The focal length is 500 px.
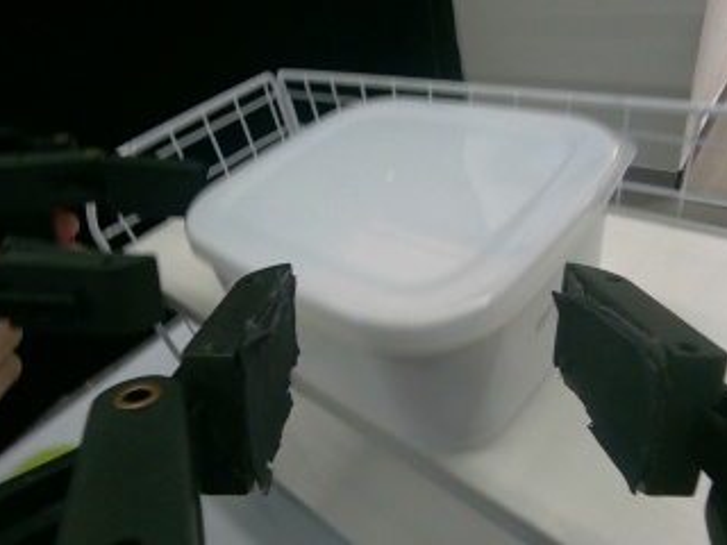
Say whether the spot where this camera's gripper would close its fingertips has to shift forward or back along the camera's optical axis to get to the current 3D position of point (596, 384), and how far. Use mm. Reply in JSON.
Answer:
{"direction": "back", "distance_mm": 28}

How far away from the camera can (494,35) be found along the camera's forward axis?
5.579 ft

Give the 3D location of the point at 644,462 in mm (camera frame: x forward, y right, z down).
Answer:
(71, 42, 28)

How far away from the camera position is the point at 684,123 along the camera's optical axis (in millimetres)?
1468

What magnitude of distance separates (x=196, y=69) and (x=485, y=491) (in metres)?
1.270

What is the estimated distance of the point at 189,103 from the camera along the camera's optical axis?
1202mm

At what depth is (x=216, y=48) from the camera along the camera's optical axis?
1.228m

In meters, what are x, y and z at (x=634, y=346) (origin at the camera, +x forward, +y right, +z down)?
(0.073, 0.041, 0.011)

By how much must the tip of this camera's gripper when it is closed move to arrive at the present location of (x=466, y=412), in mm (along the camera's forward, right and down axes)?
(32, 17, 35)

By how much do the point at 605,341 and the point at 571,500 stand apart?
74 mm

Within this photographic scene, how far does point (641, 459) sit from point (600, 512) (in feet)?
0.233

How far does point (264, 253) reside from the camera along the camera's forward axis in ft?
0.539

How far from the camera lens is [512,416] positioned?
154 mm

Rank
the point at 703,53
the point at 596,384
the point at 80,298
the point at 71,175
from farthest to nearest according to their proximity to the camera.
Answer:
the point at 703,53, the point at 71,175, the point at 80,298, the point at 596,384

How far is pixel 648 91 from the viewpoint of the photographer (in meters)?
1.473

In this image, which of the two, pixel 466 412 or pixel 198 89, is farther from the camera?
pixel 198 89

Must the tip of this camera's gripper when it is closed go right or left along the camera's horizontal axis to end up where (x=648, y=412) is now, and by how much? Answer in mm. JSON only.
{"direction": "right", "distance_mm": 28}

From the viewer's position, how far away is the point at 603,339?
0.081 meters

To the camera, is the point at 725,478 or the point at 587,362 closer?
the point at 725,478

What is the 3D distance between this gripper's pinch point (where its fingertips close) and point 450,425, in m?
0.054

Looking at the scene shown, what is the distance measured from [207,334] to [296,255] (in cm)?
8.5

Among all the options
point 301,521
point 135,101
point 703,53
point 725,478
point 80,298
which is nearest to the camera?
point 725,478

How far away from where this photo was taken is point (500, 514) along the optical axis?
0.138 m

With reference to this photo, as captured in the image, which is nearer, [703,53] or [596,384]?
[596,384]

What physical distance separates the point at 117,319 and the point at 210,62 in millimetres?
1236

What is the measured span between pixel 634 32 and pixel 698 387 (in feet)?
5.541

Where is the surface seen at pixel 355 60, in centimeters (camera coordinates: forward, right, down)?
(152.7, -2.3, -65.8)
